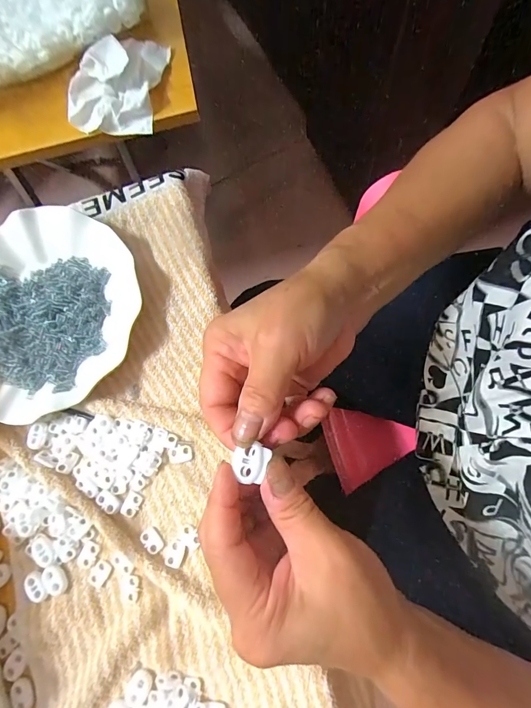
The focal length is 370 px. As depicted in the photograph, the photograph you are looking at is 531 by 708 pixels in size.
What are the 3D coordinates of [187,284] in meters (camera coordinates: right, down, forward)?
(-0.070, -0.063, 0.331)

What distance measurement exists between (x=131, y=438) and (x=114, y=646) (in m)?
0.147

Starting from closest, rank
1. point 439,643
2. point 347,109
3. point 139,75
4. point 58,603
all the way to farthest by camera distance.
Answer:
point 439,643 < point 58,603 < point 139,75 < point 347,109

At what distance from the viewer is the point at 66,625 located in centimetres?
27.5

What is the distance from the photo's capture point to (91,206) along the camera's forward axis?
358mm

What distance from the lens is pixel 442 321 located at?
302mm

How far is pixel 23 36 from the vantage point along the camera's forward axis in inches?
14.62

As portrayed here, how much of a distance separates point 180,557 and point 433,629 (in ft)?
0.577

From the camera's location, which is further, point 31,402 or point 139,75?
point 139,75

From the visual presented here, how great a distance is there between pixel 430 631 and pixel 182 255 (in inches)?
12.67

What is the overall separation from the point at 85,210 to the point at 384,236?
0.289 meters

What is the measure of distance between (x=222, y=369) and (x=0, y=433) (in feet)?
0.743

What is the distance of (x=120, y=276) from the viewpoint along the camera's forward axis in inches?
12.74

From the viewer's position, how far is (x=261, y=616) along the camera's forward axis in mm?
158

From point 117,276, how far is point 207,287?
0.264 ft

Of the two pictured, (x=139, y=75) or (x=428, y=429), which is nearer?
(x=428, y=429)

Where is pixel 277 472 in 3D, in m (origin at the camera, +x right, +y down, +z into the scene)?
(0.006, 0.060, 0.186)

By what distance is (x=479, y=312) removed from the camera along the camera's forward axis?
0.256 meters

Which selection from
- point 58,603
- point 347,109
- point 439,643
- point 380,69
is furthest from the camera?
point 347,109

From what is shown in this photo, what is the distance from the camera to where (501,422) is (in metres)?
0.225

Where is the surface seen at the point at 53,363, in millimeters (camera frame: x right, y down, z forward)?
(-179, 8, 311)

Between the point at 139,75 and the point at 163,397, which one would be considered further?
the point at 139,75

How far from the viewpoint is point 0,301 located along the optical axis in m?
0.328
